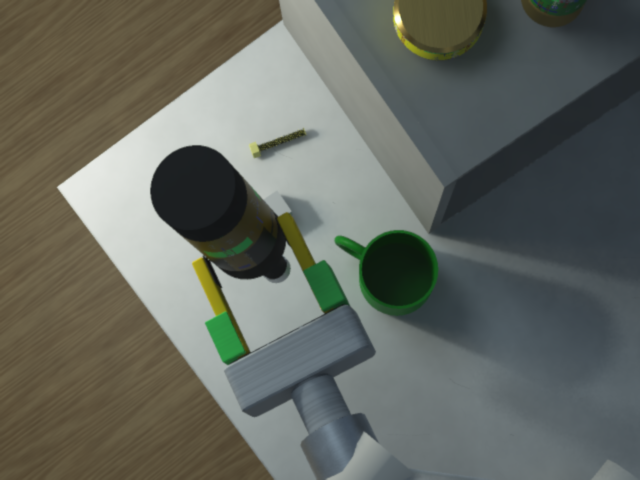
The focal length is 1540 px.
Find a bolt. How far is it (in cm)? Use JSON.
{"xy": [274, 142], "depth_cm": 175.3}
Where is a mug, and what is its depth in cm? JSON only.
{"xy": [394, 270], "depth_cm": 173.7}
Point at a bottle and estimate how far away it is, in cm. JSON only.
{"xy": [219, 214], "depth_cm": 130.6}
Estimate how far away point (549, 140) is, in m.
1.740
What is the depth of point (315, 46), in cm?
164.0
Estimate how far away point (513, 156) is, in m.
1.739
